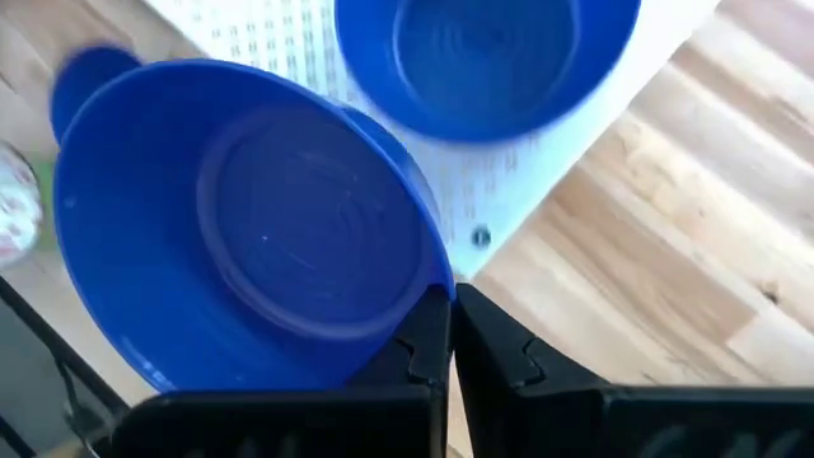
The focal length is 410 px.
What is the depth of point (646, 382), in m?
0.327
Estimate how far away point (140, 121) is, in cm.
11.9
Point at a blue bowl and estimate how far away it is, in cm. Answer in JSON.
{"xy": [473, 69], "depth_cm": 19.7}
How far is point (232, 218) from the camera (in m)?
0.152
